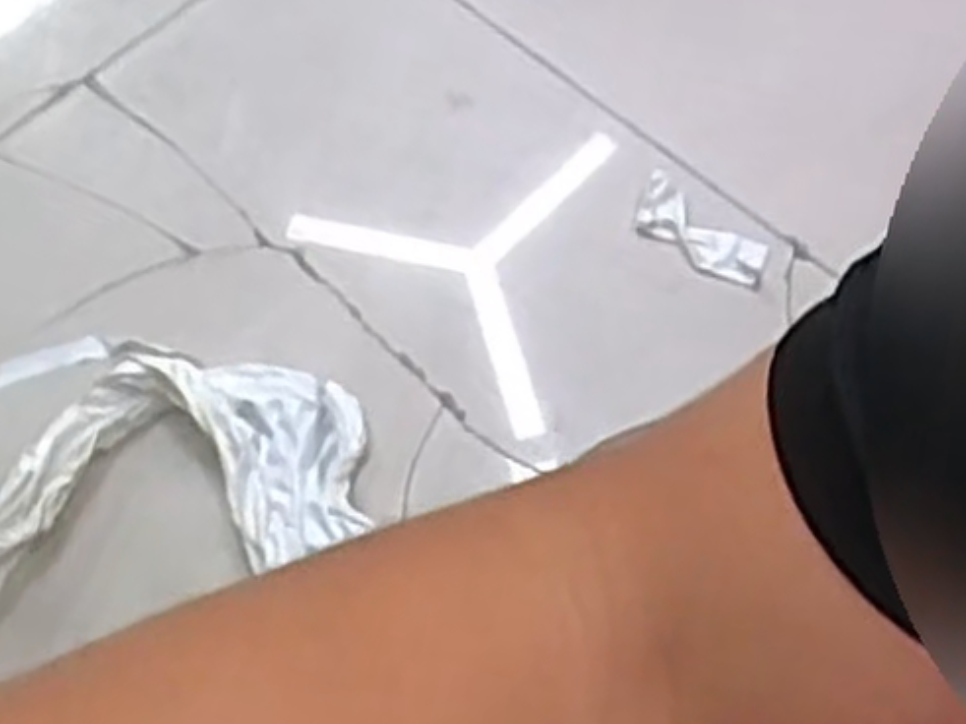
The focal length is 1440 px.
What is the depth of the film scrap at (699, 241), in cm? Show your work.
Endpoints: (640, 199), (765, 278)
Physical size ≈ 7.6 cm
Size in pixels = √((765 − 640)² + (278 − 199)²) = 148 px
Distance from the camera = focal length × physical size ÷ size in pixels = 1440 × 7.6 ÷ 148 = 73.9 cm
